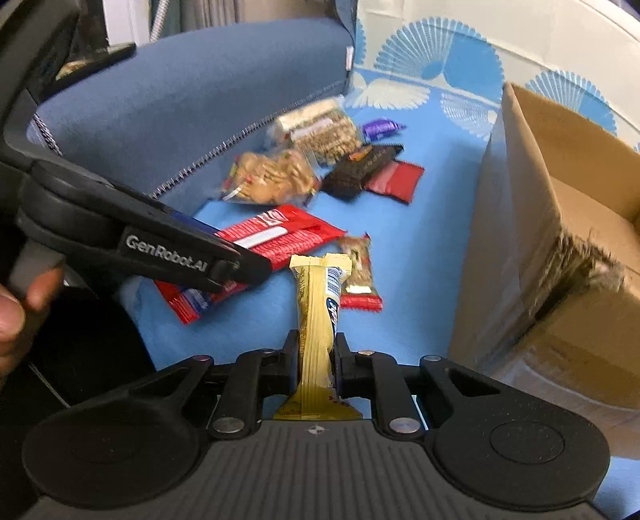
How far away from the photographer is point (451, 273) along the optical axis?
230mm

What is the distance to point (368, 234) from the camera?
258 mm

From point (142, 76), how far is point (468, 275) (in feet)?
1.056

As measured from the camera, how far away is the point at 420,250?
9.70 inches

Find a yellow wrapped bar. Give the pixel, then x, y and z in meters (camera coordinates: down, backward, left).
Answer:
[320,304], at (0.017, -0.143, -0.001)

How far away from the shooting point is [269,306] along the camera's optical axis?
20.6 cm

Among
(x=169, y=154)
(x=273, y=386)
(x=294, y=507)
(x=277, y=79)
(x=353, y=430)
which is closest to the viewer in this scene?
(x=294, y=507)

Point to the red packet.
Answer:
[288,232]

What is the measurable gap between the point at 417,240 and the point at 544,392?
0.177m

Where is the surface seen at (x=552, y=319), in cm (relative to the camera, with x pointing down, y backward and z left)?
(1.8, -8.1, -8.3)

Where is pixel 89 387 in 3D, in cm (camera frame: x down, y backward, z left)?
(7.8, -14.1, 14.9)

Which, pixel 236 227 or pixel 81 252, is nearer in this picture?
pixel 81 252

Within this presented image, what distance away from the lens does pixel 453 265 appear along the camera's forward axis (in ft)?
0.775

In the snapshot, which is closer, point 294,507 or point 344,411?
point 294,507

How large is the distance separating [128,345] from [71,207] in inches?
5.92

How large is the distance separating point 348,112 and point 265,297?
386mm

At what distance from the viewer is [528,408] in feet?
0.175

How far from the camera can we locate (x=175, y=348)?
0.597 ft

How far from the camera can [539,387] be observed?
98 mm
